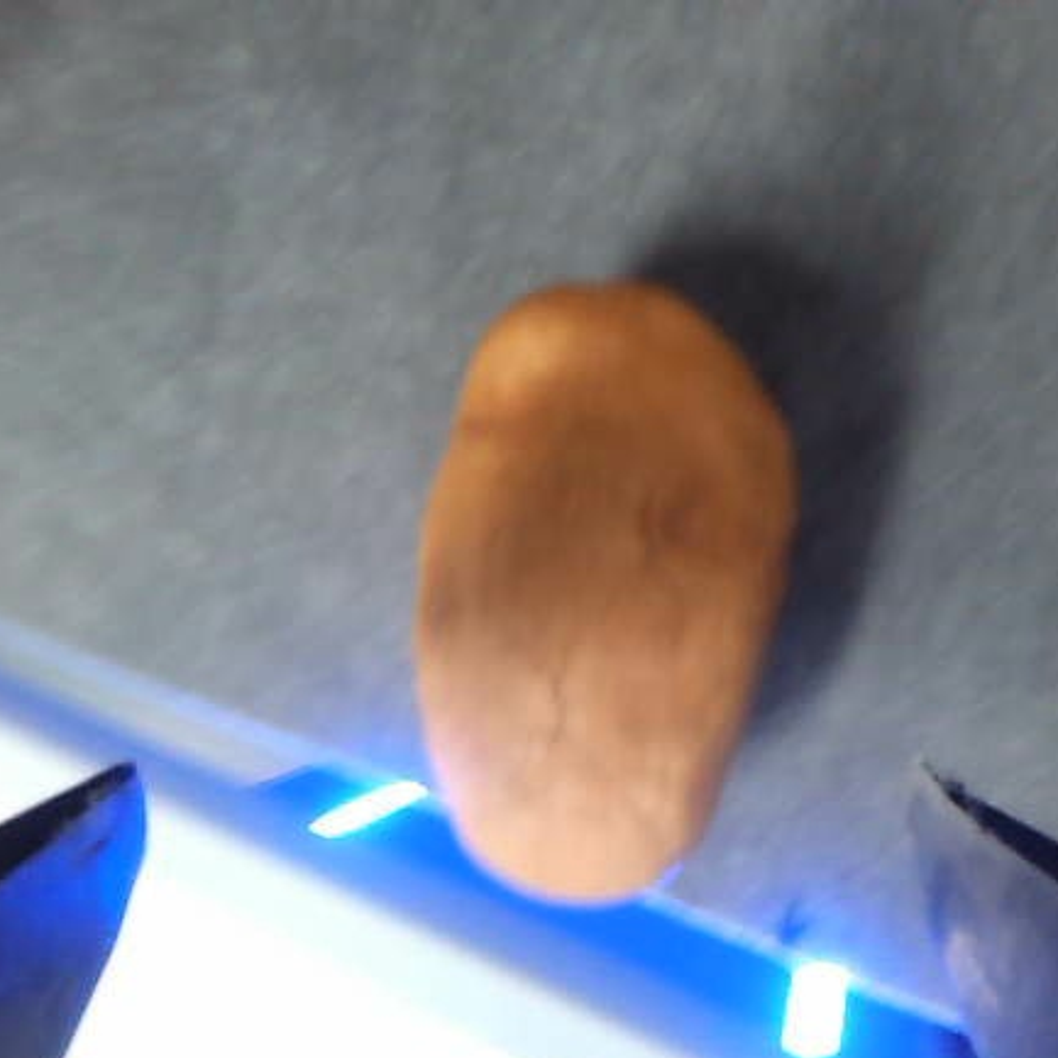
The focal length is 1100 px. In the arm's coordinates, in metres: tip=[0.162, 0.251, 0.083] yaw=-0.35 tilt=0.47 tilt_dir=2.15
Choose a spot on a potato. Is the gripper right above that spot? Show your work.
Potato: pixel (607, 590)
Spot straight below the gripper: (613, 747)
Offset right in the image ≈ -0.001 m
Offset up in the image ≈ 0.023 m
Image right, in the arm's axes = (cos(yaw), sin(yaw)) = (cos(-0.35), sin(-0.35)) = (0.939, -0.343)
Image up, in the arm's axes = (-sin(yaw), cos(yaw)) = (0.343, 0.939)
Move = offset right × image right + offset up × image up = -0.001 × (0.939, -0.343) + 0.023 × (0.343, 0.939) = (0.007, 0.022) m
Target = tip + move = (0.162, 0.251) + (0.007, 0.022) = (0.169, 0.273) m
Length of the move = √(0.007² + 0.022²) = 0.023 m
Lined up (within 0.02 m)? 0.023 ≥ 0.02, so no
